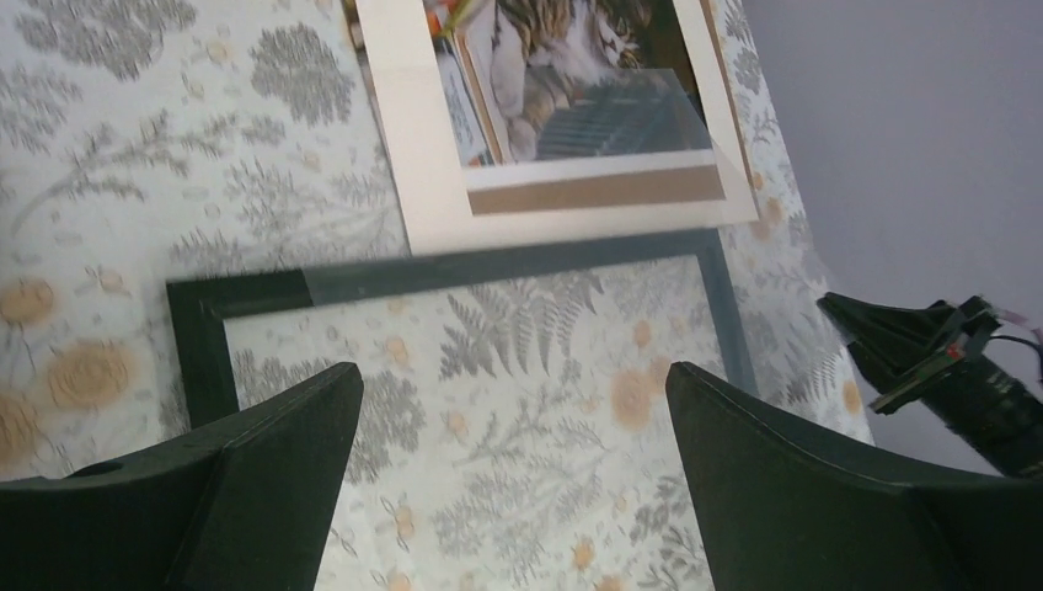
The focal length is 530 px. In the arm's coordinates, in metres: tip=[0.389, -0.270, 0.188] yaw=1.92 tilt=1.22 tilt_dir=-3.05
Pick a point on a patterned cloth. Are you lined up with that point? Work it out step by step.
Patterned cloth: pixel (193, 165)
Going straight down, the gripper lands at: (335, 404)
Error right in the picture ≈ -0.083 m
Error up in the picture ≈ 0.115 m
Picture right, in the arm's axes = (cos(yaw), sin(yaw)) = (cos(1.92), sin(1.92)) = (-0.342, 0.940)
Picture up, in the arm's axes = (-sin(yaw), cos(yaw)) = (-0.940, -0.342)
Move = error right · picture right + error up · picture up = -0.083 · (-0.342, 0.940) + 0.115 · (-0.940, -0.342) = (-0.080, -0.117) m
Target = tip + move = (0.389, -0.270) + (-0.080, -0.117) = (0.309, -0.387) m
Length of the move = √((-0.080)² + (-0.117)²) = 0.142 m
Lined up (within 0.02 m)? 0.142 ≥ 0.02, so no
